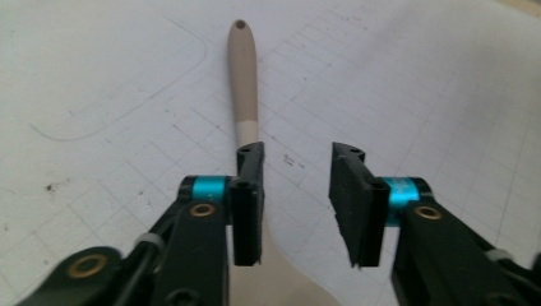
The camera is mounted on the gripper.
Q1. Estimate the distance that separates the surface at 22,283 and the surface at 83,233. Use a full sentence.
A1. The distance from the surface at 22,283 to the surface at 83,233 is 3.2 centimeters.

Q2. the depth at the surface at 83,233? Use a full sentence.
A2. The distance from the camera to the surface at 83,233 is 15.1 centimeters.

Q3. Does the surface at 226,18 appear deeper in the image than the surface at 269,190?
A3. yes

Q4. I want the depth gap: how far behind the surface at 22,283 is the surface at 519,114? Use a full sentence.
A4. Behind the surface at 22,283, at a greater camera distance, sits the surface at 519,114, by 10.6 centimeters.

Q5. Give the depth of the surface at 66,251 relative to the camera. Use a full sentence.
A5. From the lens, the surface at 66,251 is about 14.5 centimeters away.

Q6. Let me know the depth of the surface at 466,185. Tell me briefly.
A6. The surface at 466,185 sits 19.5 centimeters from the camera.

